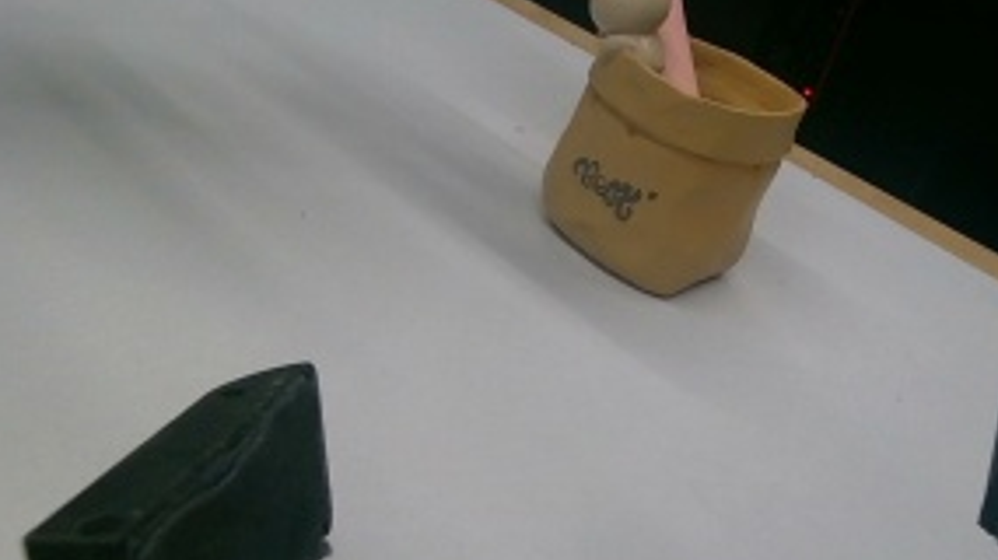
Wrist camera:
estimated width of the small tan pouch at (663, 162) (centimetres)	7.5
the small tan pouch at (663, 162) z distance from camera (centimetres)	26.2
